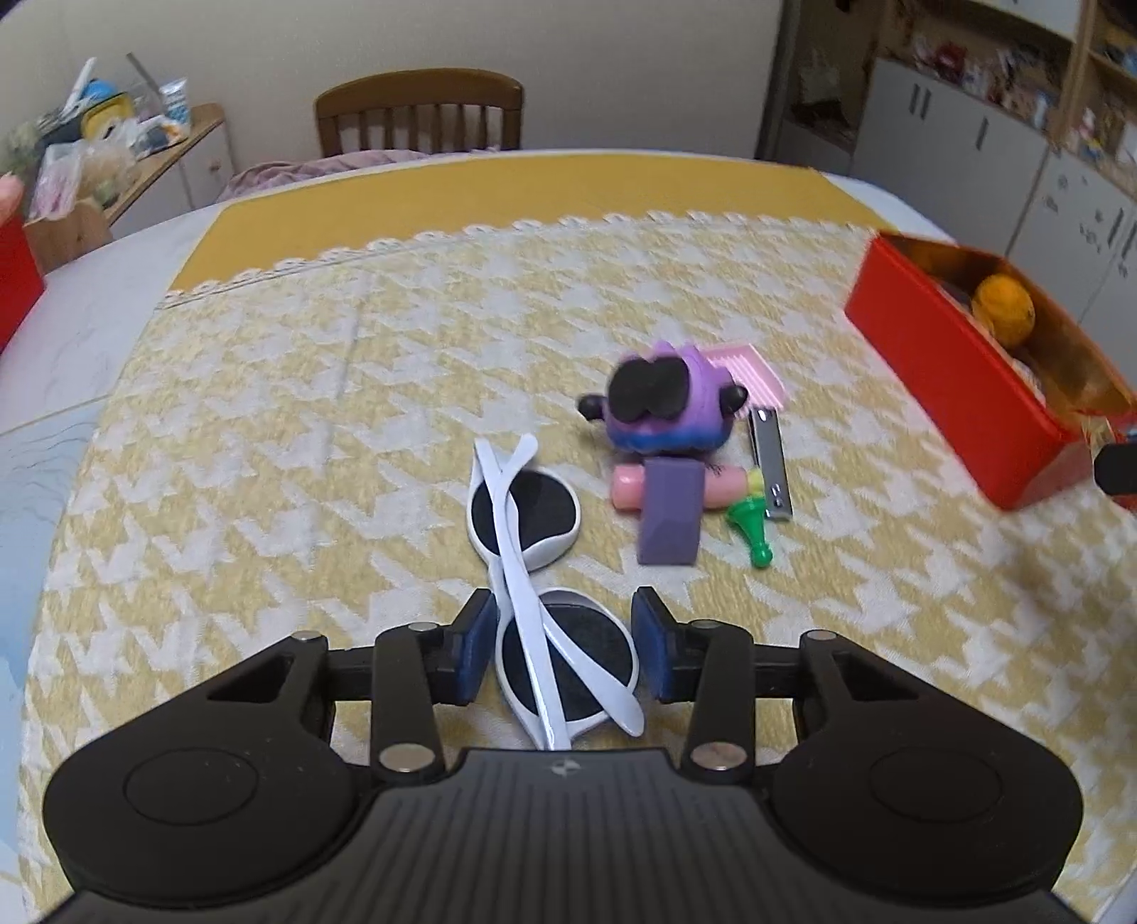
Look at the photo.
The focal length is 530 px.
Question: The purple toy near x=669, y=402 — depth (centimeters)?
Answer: 18.3 cm.

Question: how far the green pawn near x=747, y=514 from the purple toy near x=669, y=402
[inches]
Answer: 2.1 in.

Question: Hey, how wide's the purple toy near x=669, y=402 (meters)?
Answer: 0.047 m.

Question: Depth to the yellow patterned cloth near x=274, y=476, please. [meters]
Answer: 0.209 m.

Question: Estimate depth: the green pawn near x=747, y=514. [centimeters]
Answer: 19.5 cm.

